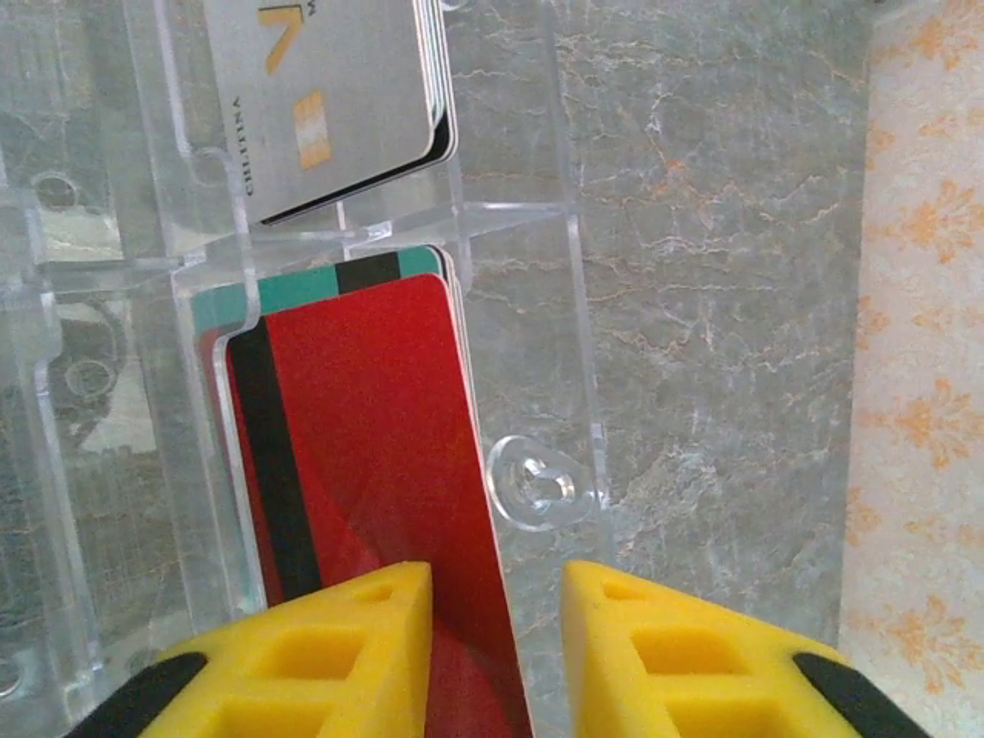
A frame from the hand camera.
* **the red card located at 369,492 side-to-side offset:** Left: 0.8in.
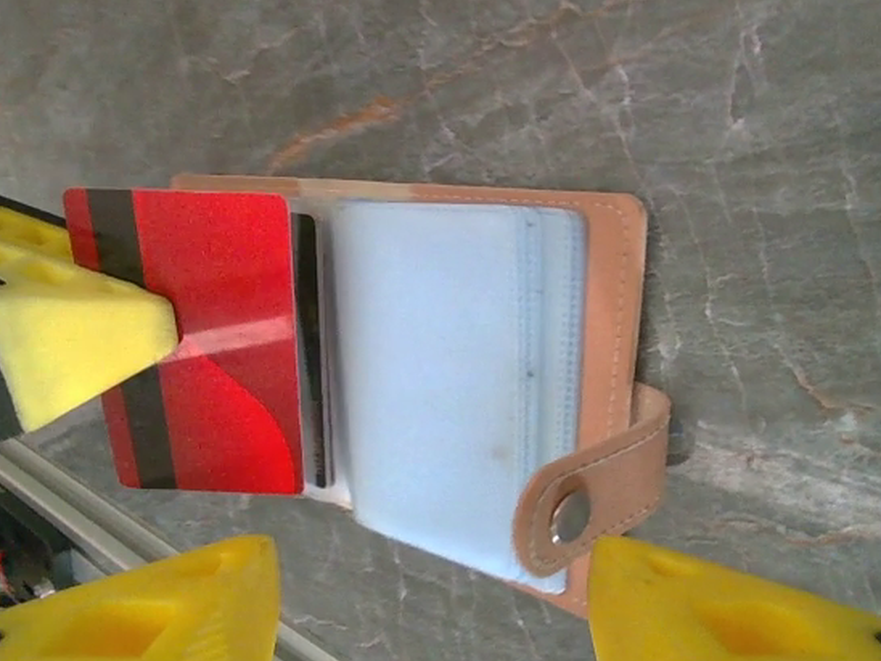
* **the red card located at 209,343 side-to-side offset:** Left: 2.3in.
